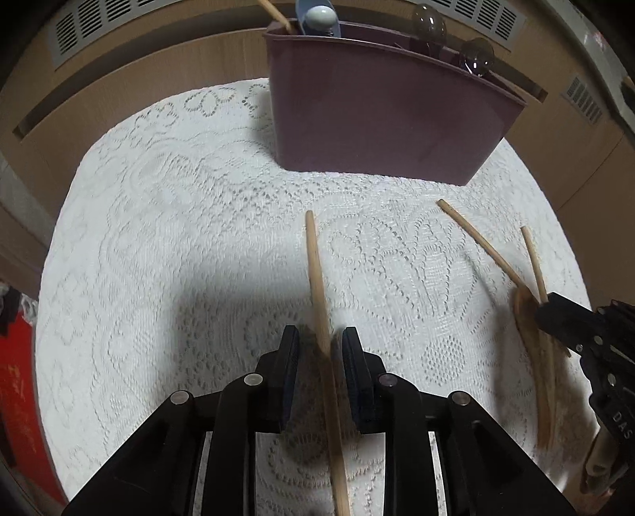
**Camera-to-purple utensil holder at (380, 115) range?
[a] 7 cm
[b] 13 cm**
b

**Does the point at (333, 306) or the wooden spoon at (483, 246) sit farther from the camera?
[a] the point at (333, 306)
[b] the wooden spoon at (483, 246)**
b

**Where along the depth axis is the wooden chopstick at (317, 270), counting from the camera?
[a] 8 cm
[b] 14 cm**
b

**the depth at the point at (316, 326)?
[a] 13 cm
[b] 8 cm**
a

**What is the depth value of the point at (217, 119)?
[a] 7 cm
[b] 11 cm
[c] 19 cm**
c

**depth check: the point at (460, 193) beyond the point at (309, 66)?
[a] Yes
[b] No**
a

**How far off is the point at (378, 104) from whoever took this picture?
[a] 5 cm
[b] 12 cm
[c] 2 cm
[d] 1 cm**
b

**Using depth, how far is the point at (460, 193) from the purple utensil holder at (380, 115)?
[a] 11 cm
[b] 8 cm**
a

